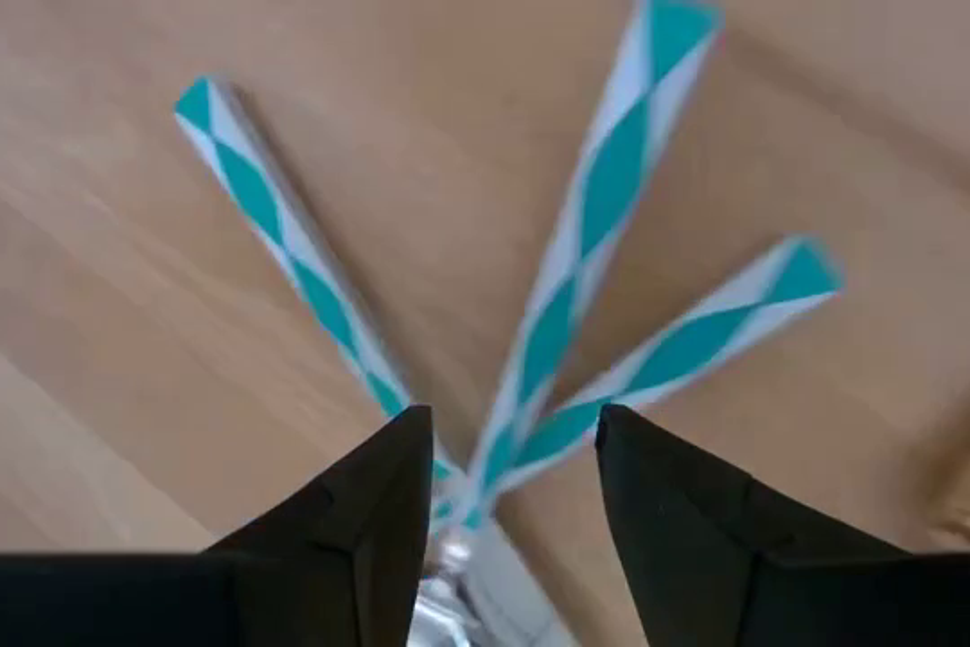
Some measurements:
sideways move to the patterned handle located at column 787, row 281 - right by 0.058 meters
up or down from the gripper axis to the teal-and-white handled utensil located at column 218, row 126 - up
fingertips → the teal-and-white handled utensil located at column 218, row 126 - 0.110 meters
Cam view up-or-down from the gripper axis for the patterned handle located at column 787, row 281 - up
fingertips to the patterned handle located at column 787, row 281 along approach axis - 0.024 meters
